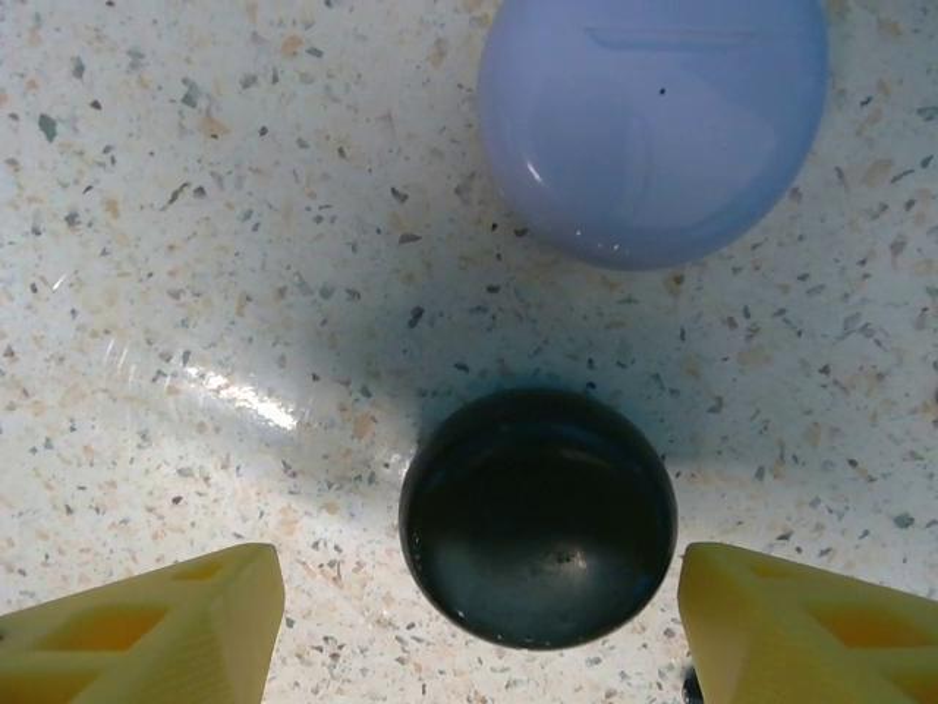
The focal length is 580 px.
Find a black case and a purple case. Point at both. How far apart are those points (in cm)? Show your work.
Black case: pixel (538, 517), depth ≈ 9.4 cm
Purple case: pixel (652, 123), depth ≈ 7.7 cm
Gap in the image plane ≈ 5.9 cm
Depth gap = 9.4 - 7.7 = 1.7 cm
Total distance = √(gap in the image plane² + depth gap²) = √(5.9² + 1.7²) = 6.1 cm
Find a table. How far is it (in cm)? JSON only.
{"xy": [178, 220], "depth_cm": 10.4}
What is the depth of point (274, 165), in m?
0.100
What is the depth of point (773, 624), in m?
0.066
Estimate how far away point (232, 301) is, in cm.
10.7
